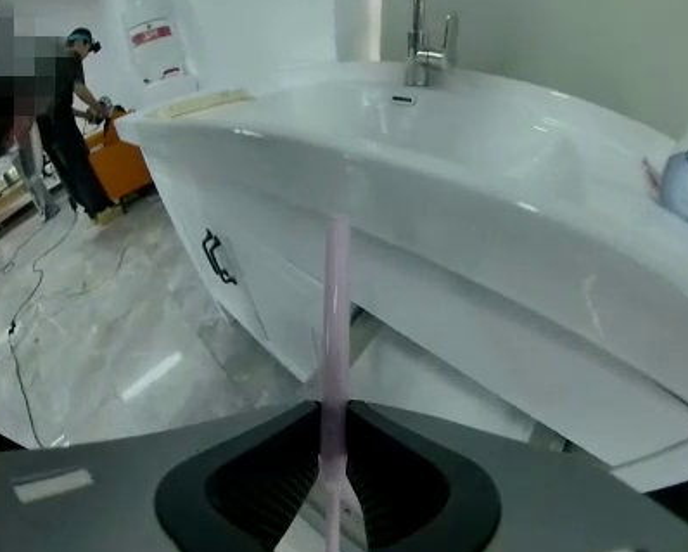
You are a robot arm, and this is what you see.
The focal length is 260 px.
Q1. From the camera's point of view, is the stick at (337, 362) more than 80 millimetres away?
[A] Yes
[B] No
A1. [A] Yes

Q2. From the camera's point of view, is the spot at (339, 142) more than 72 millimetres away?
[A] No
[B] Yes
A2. [B] Yes

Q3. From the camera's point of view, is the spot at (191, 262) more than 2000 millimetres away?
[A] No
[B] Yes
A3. [A] No

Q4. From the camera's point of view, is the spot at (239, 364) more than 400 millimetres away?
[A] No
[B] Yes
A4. [B] Yes

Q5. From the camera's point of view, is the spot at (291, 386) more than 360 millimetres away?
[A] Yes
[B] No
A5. [A] Yes

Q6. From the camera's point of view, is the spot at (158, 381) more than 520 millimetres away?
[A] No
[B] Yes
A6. [B] Yes

